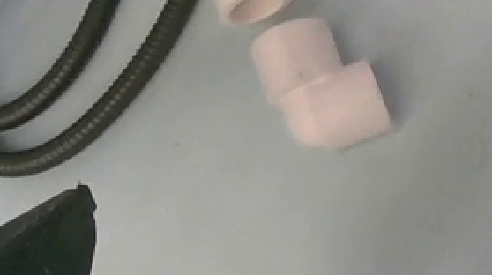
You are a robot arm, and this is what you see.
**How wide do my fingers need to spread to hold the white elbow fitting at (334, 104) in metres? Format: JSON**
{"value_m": 0.047}

